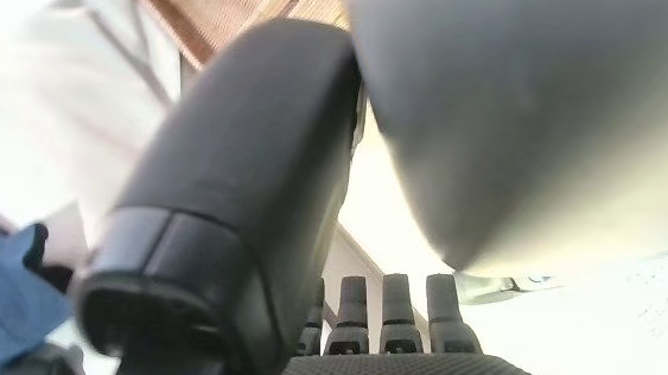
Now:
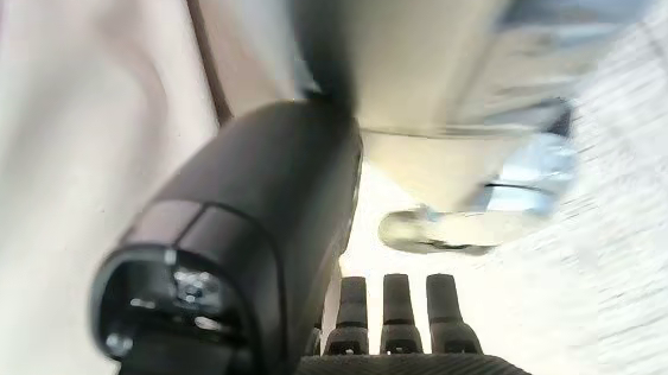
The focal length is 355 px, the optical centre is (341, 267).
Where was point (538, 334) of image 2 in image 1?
[661, 330]
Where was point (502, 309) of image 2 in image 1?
[613, 320]
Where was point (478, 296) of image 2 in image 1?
[582, 316]
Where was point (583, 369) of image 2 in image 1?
out of view
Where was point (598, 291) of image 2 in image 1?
out of view
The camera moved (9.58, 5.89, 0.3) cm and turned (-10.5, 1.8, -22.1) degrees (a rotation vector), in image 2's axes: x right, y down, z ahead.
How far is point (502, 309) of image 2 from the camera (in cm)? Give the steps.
In image 1: (613, 320)
Lens distortion: small
With the camera's turn undone = (613, 320) rotated by (10.5, -1.8, 22.1) degrees = (562, 346)
Disparity in x = 562 − 502 = 60 px
Pixels from centre = 562 − 341 = 221 px
Depth = (focal length × move right − pixels from centre × move ahead) / disparity = (355 × 9.58 − 221 × 0.3) / 60 = (3400.9 − 66.3) / 60 = 3334.6 / 60 = 55.6 cm
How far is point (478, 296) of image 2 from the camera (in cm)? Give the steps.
In image 1: (582, 316)
Lens distortion: small
With the camera's turn undone = (582, 316) rotated by (10.5, -1.8, 22.1) degrees = (537, 333)
Disparity in x = 537 − 478 = 59 px
Pixels from centre = 537 − 341 = 196 px
Depth = (focal length × move right − pixels from centre × move ahead) / disparity = (355 × 9.58 − 196 × 0.3) / 59 = (3400.9 − 58.8) / 59 = 3342.1 / 59 = 56.6 cm
